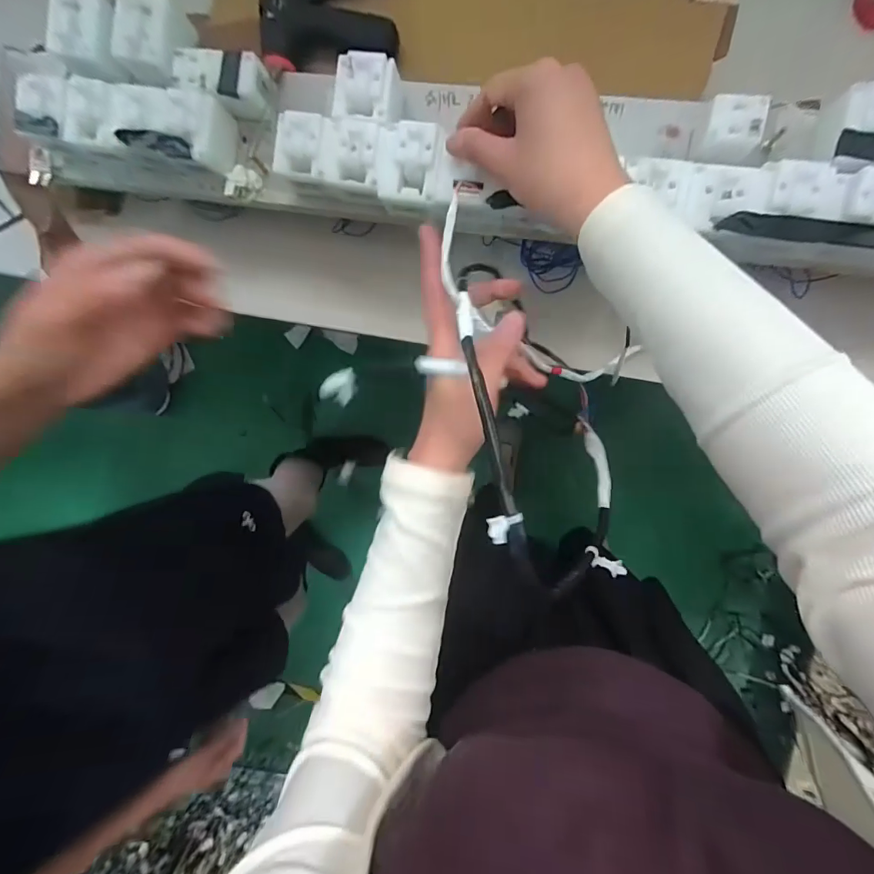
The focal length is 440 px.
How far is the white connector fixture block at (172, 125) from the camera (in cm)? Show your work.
Edges: (108, 111), (238, 143)
Actual span ≈ 11.5 cm
Span in the image = √((238 − 108)² + (143 − 111)²) = 134 px
Distance = focal length × actual span ÷ span in the image = 440 × 11.5 ÷ 134 = 37.8 cm
